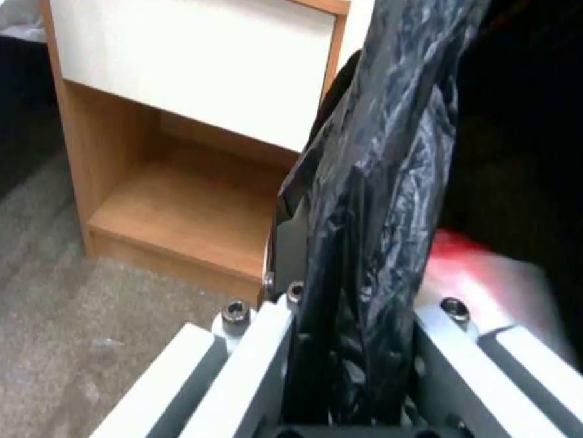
Camera distance of the spot at pixel [26, 244]? In cm, please. Tell me briefly. Answer: Roughly 58.9 centimetres from the viewpoint.
From this vantage point, how far off is the spot at pixel [42, 165]? In cm, please. Tell me briefly. Answer: Approximately 73.0 centimetres.
Give the 3D distance separating the spot at pixel [42, 165] and the spot at pixel [125, 102]. In cm, please. Tell me briefly. Answer: I get 29.8 centimetres.
Tell me the distance from the camera to the spot at pixel [389, 391]. In cm, please. Tell me briefly. Answer: About 8.1 centimetres from the camera.
Along the viewing direction, how far away is the spot at pixel [84, 416]? In cm, please. Tell me briefly. Answer: Maybe 43.8 centimetres.
